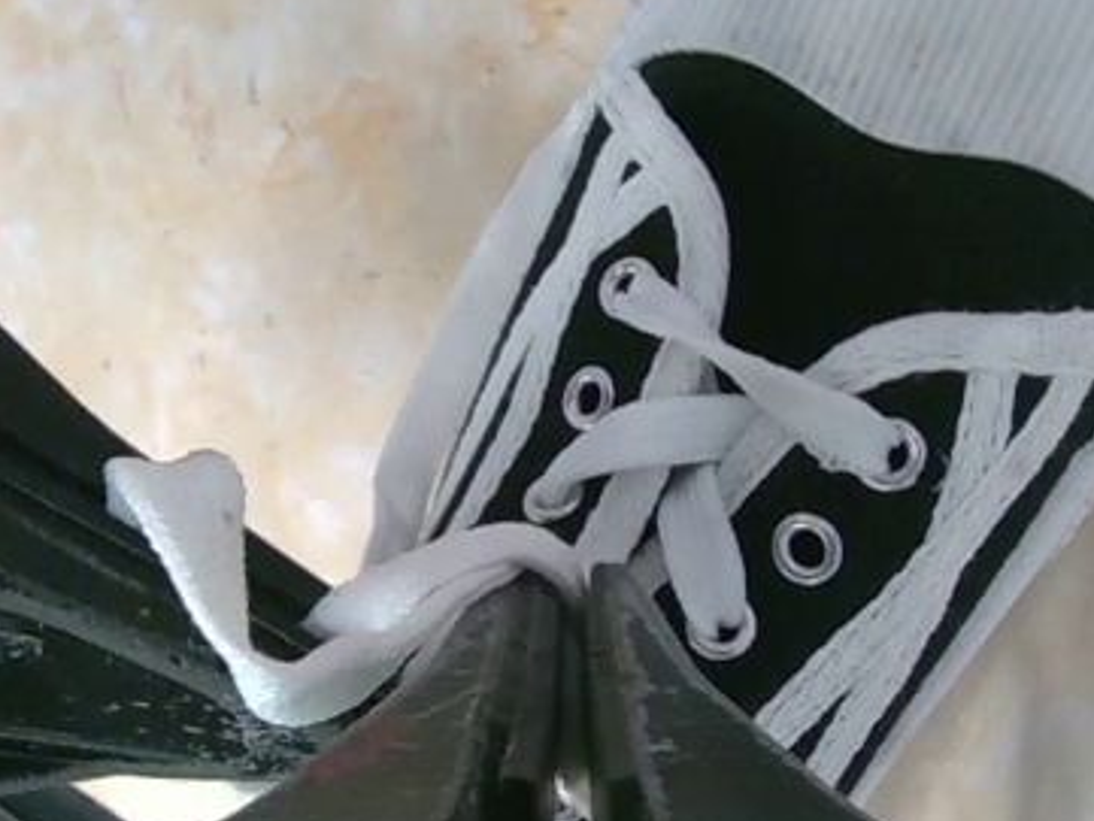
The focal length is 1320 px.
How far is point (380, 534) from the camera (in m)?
0.20
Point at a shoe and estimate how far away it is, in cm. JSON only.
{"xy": [853, 274], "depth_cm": 16.1}
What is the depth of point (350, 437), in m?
0.27
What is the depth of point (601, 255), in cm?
18.0
